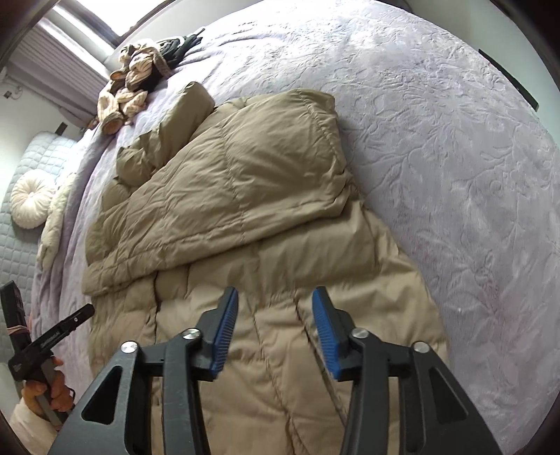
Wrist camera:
Tell me the distance from the viewpoint to pixel column 199, row 371. Answer in a sentence.
Answer: The camera is separated from pixel column 199, row 371 by 6 cm.
I'd like to know which is nearer the camera: pixel column 187, row 315 or pixel column 116, row 228. Answer in a sentence.
Answer: From the camera's viewpoint, the closer of pixel column 187, row 315 and pixel column 116, row 228 is pixel column 187, row 315.
For pixel column 437, row 201 and pixel column 193, row 111, whose distance to the camera is larger? Answer in a sentence.
Answer: Between pixel column 437, row 201 and pixel column 193, row 111, the one lying at greater depth is pixel column 193, row 111.
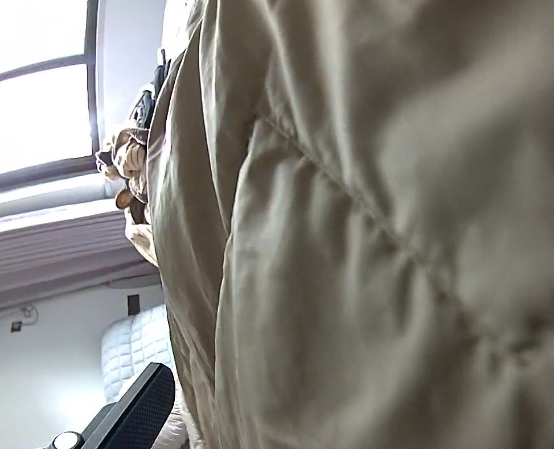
Tell me the distance from the viewpoint to pixel column 147, row 13. Answer in a sentence.
Answer: The camera is separated from pixel column 147, row 13 by 130 cm.
I'd like to know which is nearer the camera: pixel column 119, row 307 or pixel column 41, row 96. Answer in a sentence.
Answer: From the camera's viewpoint, the closer of pixel column 119, row 307 and pixel column 41, row 96 is pixel column 41, row 96.
For pixel column 118, row 41 and pixel column 16, row 231, whose distance to the camera is larger? Answer in a sentence.
Answer: Between pixel column 118, row 41 and pixel column 16, row 231, the one lying at greater depth is pixel column 16, row 231.
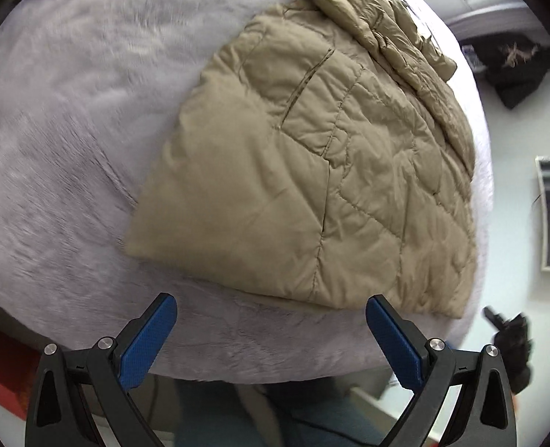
Tell me the distance from the viewpoint to pixel column 260, row 246. Answer in a sentence.
Answer: The camera is separated from pixel column 260, row 246 by 12 cm.
I'd like to know which is nearer the camera: pixel column 132, row 292 or pixel column 343, row 222. Answer in a sentence.
Answer: From the camera's viewpoint, the closer of pixel column 132, row 292 and pixel column 343, row 222 is pixel column 132, row 292.
For pixel column 202, row 334 and pixel column 365, row 169, whose distance to the camera is larger? Answer in a sentence.
Answer: Between pixel column 202, row 334 and pixel column 365, row 169, the one lying at greater depth is pixel column 365, row 169.
